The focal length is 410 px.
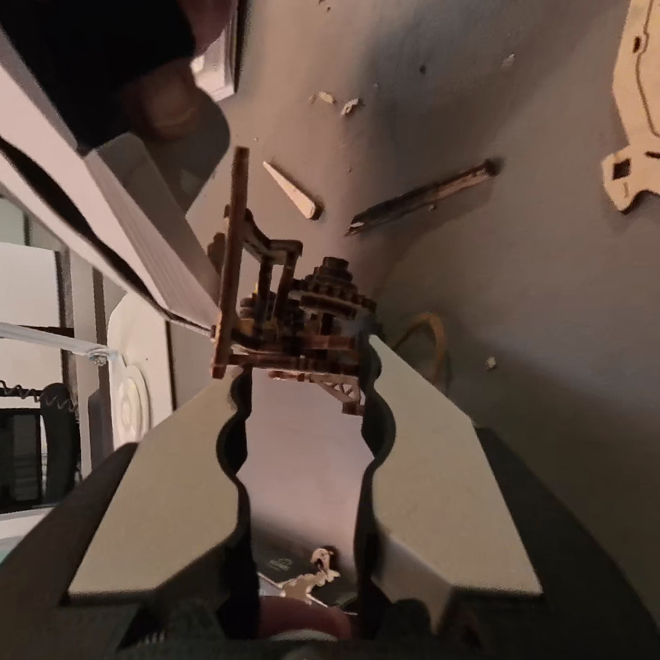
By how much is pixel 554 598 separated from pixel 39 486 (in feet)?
7.67

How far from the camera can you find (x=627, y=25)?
0.352ft

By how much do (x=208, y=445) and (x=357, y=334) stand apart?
71 mm

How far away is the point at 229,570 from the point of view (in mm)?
65

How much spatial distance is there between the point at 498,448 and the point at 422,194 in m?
0.09

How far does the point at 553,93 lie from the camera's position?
0.12 m

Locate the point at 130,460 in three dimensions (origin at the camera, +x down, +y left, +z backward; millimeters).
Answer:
(28, 42, -80)

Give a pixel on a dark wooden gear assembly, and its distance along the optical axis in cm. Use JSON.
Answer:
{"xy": [307, 318], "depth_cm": 13.4}

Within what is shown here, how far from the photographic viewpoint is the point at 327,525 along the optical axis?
0.17m

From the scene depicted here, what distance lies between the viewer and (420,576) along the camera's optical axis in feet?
0.20

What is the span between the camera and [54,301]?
13.937 ft

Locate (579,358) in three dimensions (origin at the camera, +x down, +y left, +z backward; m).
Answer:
(0.009, -0.061, -0.107)

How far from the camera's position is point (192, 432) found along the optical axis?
89 millimetres

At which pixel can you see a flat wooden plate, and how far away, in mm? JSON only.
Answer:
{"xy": [233, 260], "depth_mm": 112}

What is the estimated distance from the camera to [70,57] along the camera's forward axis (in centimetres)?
9.6

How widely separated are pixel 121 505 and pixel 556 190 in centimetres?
12.6
